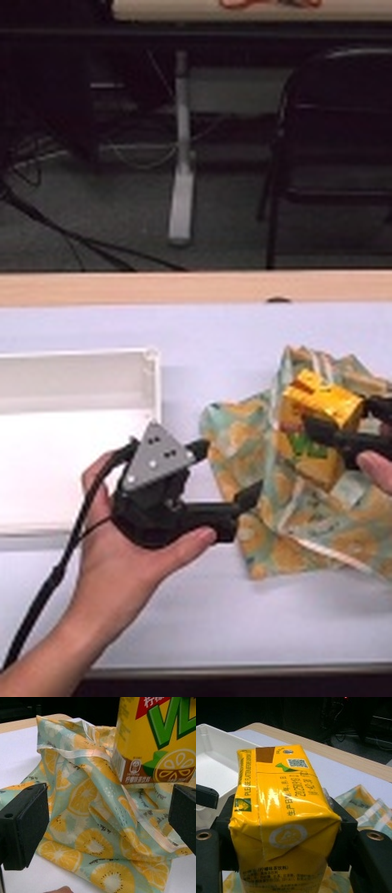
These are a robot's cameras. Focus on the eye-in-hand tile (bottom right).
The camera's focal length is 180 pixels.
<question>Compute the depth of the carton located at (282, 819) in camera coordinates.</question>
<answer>6.3 centimetres</answer>
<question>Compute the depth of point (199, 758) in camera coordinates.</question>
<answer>48.4 centimetres</answer>
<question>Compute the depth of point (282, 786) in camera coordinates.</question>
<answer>7.6 centimetres</answer>
